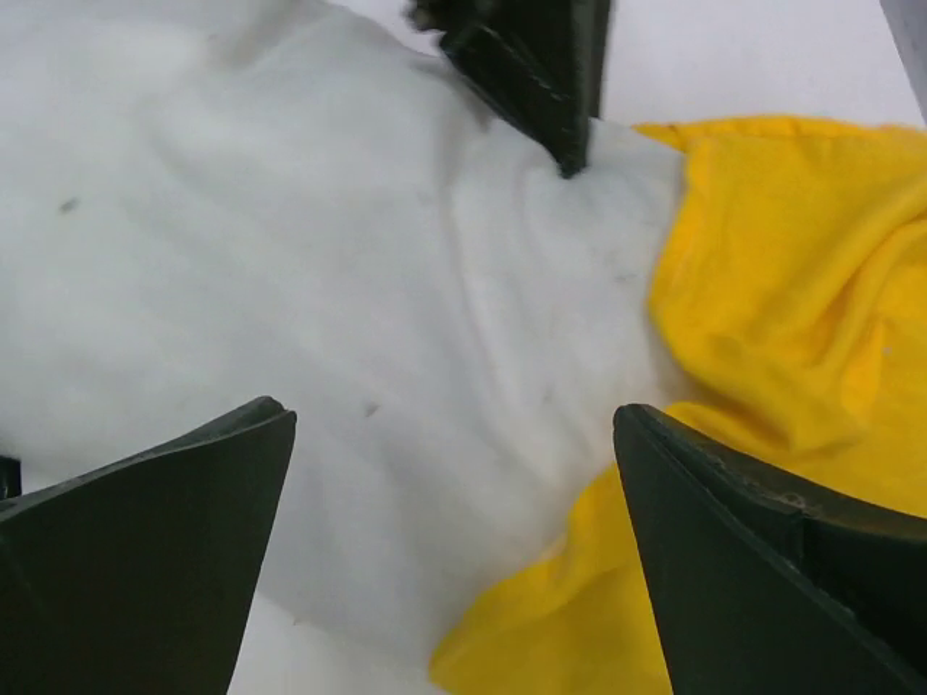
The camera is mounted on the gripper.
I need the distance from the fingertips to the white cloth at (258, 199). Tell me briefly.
About 13.5 centimetres.
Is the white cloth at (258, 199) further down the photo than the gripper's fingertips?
No.
